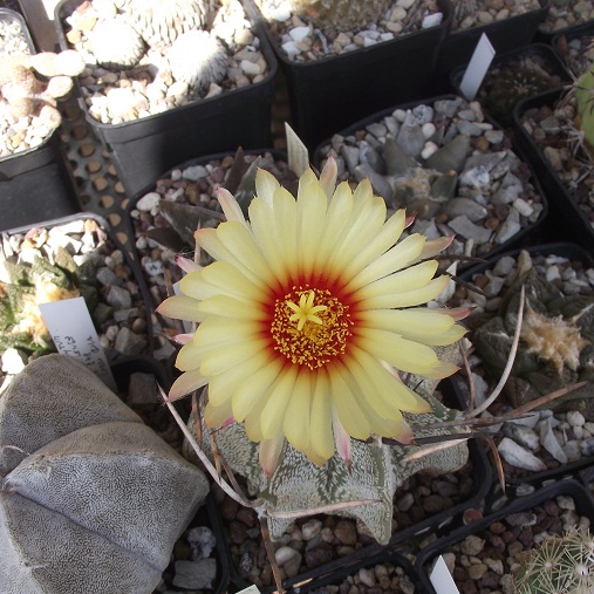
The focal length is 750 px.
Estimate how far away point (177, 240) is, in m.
0.350
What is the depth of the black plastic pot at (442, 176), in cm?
37.4
